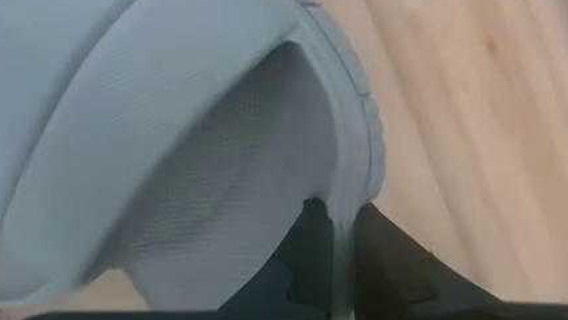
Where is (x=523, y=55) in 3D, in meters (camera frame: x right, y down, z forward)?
(0.164, -0.072, 0.284)

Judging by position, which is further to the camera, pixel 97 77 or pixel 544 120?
pixel 544 120

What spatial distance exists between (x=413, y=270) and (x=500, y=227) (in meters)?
0.282

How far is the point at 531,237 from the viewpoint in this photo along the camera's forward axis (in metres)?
0.312

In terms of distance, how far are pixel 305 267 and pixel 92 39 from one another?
8.3cm

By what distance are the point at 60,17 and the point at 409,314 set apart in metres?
0.110

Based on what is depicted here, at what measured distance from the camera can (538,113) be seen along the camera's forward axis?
0.291 m

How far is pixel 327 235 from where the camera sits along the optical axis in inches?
3.36

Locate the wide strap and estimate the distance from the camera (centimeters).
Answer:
(117,73), 11.2 centimeters

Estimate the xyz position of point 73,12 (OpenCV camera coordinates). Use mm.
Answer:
(-55, -39, 113)

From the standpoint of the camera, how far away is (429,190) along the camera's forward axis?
315mm

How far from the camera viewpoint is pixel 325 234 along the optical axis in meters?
0.086

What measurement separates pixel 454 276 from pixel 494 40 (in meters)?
0.266

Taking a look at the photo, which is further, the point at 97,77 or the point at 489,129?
the point at 489,129

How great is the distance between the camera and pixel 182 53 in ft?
0.356

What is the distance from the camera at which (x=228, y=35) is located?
0.351ft

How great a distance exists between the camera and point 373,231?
87 mm
